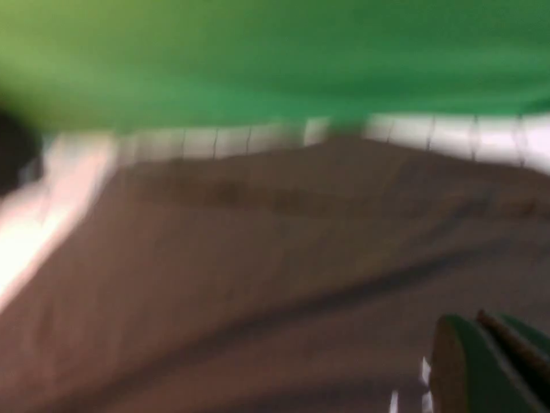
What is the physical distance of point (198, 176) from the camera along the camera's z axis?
687 millimetres

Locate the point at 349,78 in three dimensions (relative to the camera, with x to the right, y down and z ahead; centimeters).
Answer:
(9.3, -16.0, 65.4)

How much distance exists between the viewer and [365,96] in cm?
66.5

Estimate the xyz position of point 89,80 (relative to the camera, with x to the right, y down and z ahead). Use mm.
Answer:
(-262, -178, 745)

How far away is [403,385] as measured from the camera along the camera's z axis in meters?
0.39

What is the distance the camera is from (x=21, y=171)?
751mm

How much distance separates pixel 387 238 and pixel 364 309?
3.66 inches

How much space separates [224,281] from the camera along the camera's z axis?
1.709 ft

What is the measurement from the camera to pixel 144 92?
0.73 m

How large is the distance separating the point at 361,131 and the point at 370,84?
2.46 inches

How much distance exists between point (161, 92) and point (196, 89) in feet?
0.18

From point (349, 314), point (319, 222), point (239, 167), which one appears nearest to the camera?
point (349, 314)

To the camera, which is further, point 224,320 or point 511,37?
point 511,37

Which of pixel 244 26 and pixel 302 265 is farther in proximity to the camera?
pixel 244 26

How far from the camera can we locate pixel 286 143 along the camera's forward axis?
704 mm

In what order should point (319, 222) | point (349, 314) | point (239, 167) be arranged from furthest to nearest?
point (239, 167) → point (319, 222) → point (349, 314)

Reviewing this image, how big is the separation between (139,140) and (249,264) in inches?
14.02

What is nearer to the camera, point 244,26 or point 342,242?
point 342,242

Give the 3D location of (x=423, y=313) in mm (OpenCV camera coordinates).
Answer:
(127, 91, 440)

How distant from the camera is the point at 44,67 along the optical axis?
750mm

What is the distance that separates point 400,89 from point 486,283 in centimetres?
29.2

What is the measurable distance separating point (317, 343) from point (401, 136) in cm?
32.1

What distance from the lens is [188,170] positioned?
2.306 ft
